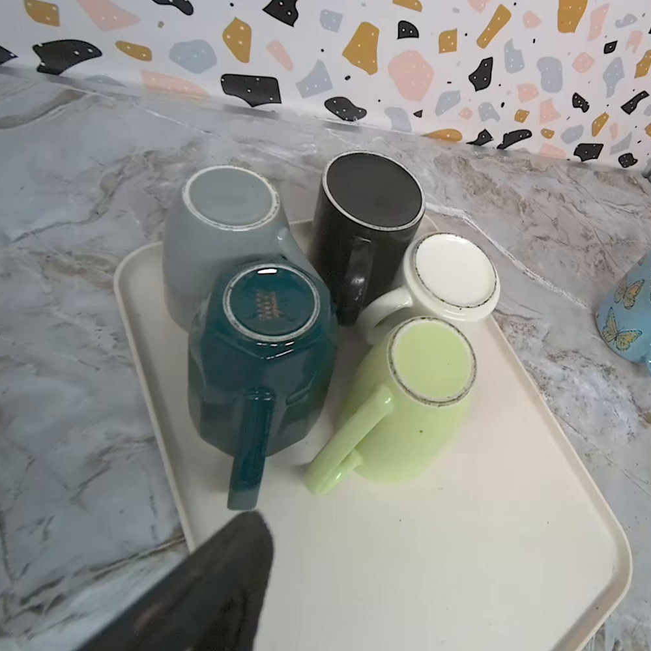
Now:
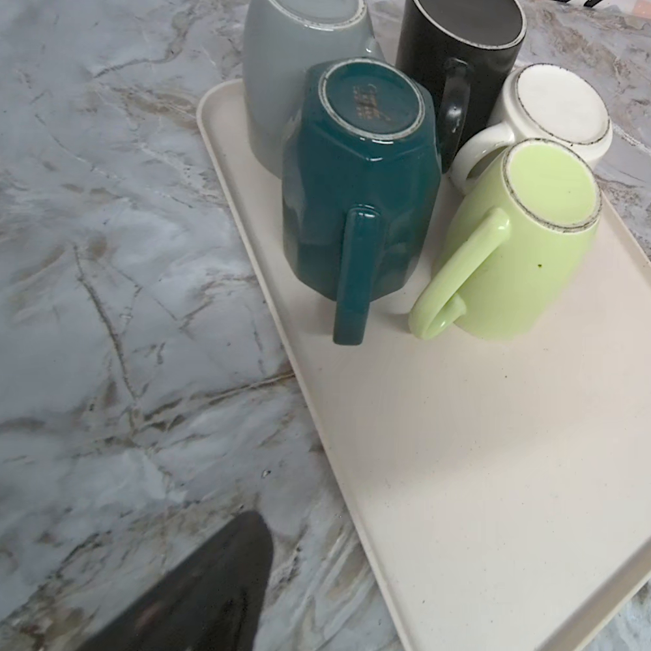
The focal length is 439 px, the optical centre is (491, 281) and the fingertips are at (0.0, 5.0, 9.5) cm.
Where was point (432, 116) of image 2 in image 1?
[328, 307]
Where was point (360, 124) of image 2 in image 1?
[258, 328]
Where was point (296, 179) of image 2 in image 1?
[198, 367]
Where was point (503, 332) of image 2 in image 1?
[397, 479]
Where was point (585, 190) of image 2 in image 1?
[462, 362]
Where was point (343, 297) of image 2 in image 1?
[238, 469]
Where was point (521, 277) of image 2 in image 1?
[407, 439]
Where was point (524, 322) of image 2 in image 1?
[417, 469]
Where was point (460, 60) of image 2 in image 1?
[364, 239]
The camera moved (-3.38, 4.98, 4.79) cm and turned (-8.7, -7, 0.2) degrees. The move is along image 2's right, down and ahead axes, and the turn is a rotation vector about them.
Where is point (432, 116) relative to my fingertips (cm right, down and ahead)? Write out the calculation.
Same point in image 1: (328, 307)
Lens distortion: small, but non-square pixels can throw off triangulation
Depth ≈ 20.8 cm
Right of the camera ≈ -2.8 cm
Down from the camera ≈ -7.4 cm
From the fingertips = (right, down, depth) - fingertips = (-2.8, -7.4, 20.8) - (0.0, 5.0, 9.5) = (-2.8, -12.4, 11.3) cm
Would the fingertips close on that exact spot? no
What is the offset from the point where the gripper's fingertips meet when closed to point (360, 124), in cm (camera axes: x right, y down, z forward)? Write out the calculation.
Same point in image 1: (258, 328)
Lens distortion: small, but non-square pixels can throw off triangulation
Depth ≈ 18.4 cm
Right of the camera ≈ -5.5 cm
Down from the camera ≈ -6.2 cm
From the fingertips = (right, down, depth) - fingertips = (-5.5, -6.2, 18.4) - (0.0, 5.0, 9.5) = (-5.5, -11.2, 8.9) cm
Would the fingertips close on that exact spot? no
